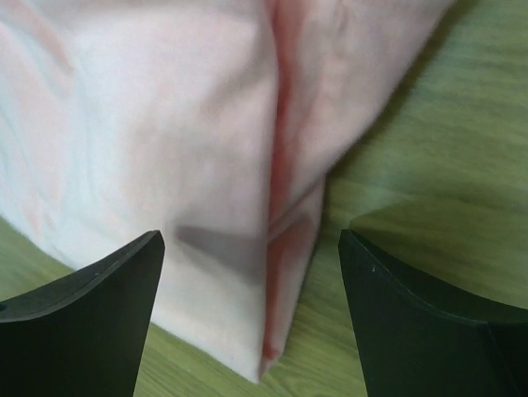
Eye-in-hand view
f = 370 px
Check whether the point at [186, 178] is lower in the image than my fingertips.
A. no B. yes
A. no

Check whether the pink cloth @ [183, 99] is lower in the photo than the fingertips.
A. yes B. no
B. no

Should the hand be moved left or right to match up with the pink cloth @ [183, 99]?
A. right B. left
B. left

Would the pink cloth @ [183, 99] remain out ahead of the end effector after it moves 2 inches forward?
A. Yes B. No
B. No

